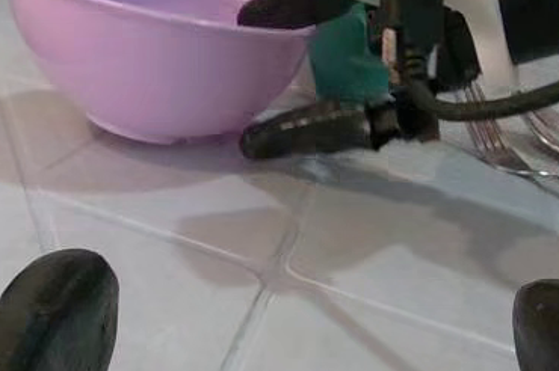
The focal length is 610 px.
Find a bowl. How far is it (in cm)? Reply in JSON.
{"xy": [141, 42], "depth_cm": 23.4}
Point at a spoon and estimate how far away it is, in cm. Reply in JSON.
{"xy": [558, 133], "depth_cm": 35.3}
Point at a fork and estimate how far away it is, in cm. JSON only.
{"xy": [490, 145], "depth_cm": 34.2}
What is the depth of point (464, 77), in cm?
23.9
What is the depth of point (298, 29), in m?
0.267
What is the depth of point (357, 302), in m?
0.219
